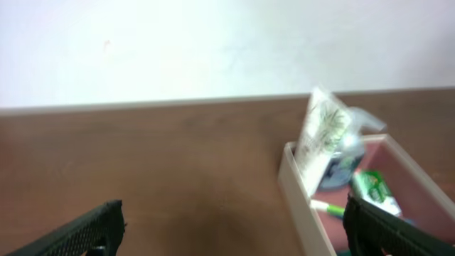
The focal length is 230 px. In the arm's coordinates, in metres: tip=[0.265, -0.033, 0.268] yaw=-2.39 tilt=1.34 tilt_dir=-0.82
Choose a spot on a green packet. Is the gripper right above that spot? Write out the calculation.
Green packet: pixel (370, 188)
Where the gripper would land: below the image
Error right in the image ≈ 0.250 m
Error up in the image ≈ 0.189 m
Image right, in the arm's axes = (cos(yaw), sin(yaw)) = (cos(-2.39), sin(-2.39)) = (-0.731, -0.683)
Image up, in the arm's axes = (-sin(yaw), cos(yaw)) = (0.683, -0.731)
Move = error right · image right + error up · image up = 0.250 · (-0.731, -0.683) + 0.189 · (0.683, -0.731) = (-0.054, -0.309) m
Target = tip + move = (0.265, -0.033) + (-0.054, -0.309) = (0.211, -0.342) m
Distance to move = √((-0.054)² + (-0.309)²) = 0.314 m
Lined up (within 0.02 m)? 0.314 ≥ 0.02, so no
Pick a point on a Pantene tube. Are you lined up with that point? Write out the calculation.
Pantene tube: pixel (328, 119)
Where the gripper would land: below the image
Error right in the image ≈ 0.127 m
Error up in the image ≈ 0.180 m
Image right, in the arm's axes = (cos(yaw), sin(yaw)) = (cos(-2.39), sin(-2.39)) = (-0.731, -0.683)
Image up, in the arm's axes = (-sin(yaw), cos(yaw)) = (0.683, -0.731)
Move = error right · image right + error up · image up = 0.127 · (-0.731, -0.683) + 0.180 · (0.683, -0.731) = (0.030, -0.218) m
Target = tip + move = (0.265, -0.033) + (0.030, -0.218) = (0.295, -0.251) m
Distance to move = √(0.030² + (-0.218)²) = 0.220 m
Lined up (within 0.02 m)? 0.220 ≥ 0.02, so no
